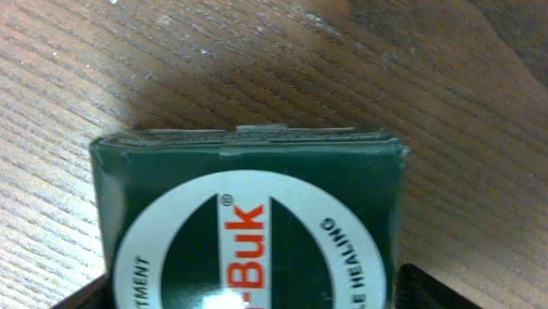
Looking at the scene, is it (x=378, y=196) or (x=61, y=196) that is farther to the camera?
(x=61, y=196)

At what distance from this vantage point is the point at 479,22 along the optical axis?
87 millimetres

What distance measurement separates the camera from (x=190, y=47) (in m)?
0.086

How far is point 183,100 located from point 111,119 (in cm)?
2.0

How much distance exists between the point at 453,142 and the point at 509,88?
0.061ft

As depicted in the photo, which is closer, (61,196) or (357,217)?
(357,217)

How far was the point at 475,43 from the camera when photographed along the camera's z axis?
0.088 metres

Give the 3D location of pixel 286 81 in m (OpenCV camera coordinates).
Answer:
(0.003, -0.018, 0.089)

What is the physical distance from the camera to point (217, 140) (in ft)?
0.237

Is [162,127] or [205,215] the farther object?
[162,127]

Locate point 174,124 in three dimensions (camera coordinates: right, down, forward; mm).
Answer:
(-26, -8, 90)

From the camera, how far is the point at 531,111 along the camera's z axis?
92 millimetres

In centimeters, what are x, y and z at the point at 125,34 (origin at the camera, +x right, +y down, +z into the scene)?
(-3.7, -3.0, 8.5)

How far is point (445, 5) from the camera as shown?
0.281ft

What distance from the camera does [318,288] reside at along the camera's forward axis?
0.072 metres

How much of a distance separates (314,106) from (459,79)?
0.037 metres

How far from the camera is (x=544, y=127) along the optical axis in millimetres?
94

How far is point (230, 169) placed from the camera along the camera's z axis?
0.067 meters

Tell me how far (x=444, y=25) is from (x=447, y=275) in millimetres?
69

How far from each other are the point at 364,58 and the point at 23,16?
0.084m
